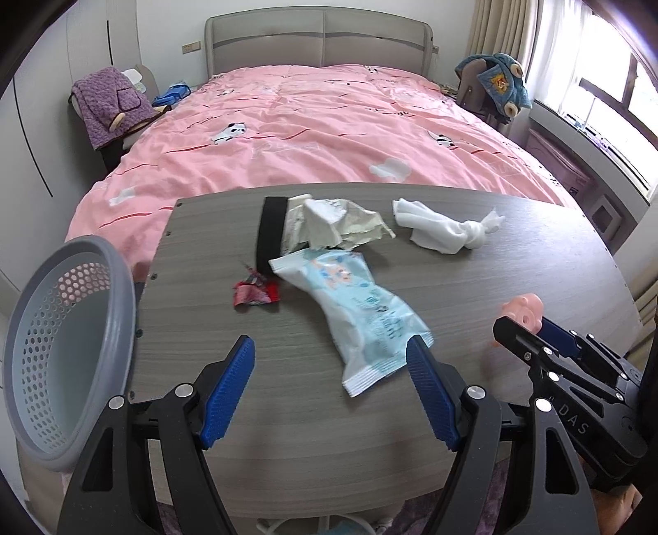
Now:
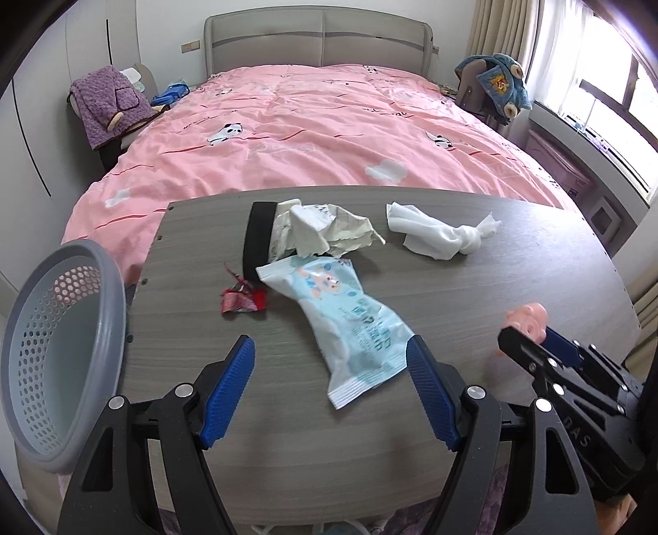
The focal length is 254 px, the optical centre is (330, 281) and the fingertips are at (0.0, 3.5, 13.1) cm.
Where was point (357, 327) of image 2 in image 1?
[371, 316]
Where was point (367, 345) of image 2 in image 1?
[380, 334]
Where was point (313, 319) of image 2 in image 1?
[328, 308]
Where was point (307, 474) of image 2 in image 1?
[319, 465]
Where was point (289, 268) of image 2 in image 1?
[302, 260]
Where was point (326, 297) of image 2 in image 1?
[340, 288]
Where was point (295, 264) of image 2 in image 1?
[307, 257]
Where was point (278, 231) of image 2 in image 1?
[290, 225]
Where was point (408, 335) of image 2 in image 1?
[418, 325]
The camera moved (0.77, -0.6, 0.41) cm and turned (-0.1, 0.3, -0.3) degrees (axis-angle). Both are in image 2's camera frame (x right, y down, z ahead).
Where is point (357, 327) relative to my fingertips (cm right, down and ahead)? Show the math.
Match in image 1: (371, 316)
Lens distortion: too large to triangulate
Estimated depth ≈ 14.8 cm
Right of the camera = (x - centre x) * depth / focal length = (357 - 330) * 14.8 / 254 = 1.6 cm
Down from the camera = (y - centre y) * depth / focal length = (327 - 281) * 14.8 / 254 = 2.7 cm
From the fingertips = (right, down, depth) - fingertips = (1.6, 2.7, 14.8) - (0.0, 3.5, 13.1) = (1.6, -0.8, 1.7) cm
Is that point where the fingertips would close? no
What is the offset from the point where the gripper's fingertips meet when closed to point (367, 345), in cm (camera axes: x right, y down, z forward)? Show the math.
Match in image 1: (380, 334)
Lens distortion: too large to triangulate
Estimated depth ≈ 14.7 cm
Right of the camera = (x - centre x) * depth / focal length = (367 - 330) * 14.7 / 254 = 2.1 cm
Down from the camera = (y - centre y) * depth / focal length = (345 - 281) * 14.7 / 254 = 3.7 cm
From the fingertips = (right, down, depth) - fingertips = (2.1, 3.7, 14.7) - (0.0, 3.5, 13.1) = (2.1, 0.2, 1.6) cm
Is that point where the fingertips would close? maybe
